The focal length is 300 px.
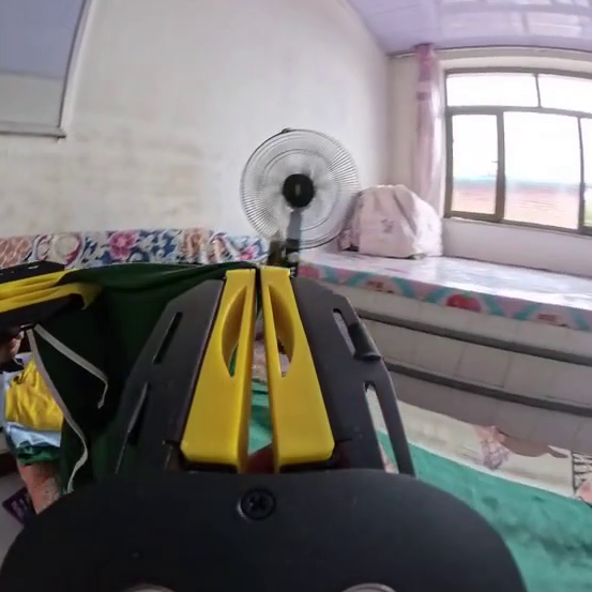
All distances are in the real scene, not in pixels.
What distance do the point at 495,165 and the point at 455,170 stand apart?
50.1 centimetres

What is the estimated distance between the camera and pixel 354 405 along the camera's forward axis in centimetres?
7.1

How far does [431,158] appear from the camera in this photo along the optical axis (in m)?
3.107

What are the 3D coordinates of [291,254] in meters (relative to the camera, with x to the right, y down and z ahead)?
(-0.021, -0.217, 1.555)

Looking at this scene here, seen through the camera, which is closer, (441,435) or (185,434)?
(185,434)

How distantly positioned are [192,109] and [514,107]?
11.909 feet

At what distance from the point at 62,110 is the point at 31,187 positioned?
37.2cm

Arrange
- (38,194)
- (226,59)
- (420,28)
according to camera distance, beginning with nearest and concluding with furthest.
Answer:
(38,194) < (226,59) < (420,28)

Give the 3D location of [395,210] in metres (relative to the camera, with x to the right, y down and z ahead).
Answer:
(0.940, -0.784, 2.670)

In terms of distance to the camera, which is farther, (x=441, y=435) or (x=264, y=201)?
(x=264, y=201)

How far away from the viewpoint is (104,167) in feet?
3.792

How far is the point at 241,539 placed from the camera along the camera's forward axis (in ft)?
0.137

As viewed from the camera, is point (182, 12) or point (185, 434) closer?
point (185, 434)

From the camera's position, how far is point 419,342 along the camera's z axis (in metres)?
1.599

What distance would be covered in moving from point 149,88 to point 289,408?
68.71 inches

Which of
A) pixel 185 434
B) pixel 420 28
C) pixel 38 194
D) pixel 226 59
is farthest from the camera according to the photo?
pixel 420 28

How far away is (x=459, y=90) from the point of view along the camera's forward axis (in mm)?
2957

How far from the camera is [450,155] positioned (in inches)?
127.46

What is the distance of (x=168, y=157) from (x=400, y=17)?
3.152m

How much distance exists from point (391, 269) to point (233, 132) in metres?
1.334

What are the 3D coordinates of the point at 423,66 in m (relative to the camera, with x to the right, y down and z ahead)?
(1.630, -2.731, 2.858)

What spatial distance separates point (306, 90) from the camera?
2109 mm

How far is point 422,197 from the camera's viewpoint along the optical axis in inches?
129.01
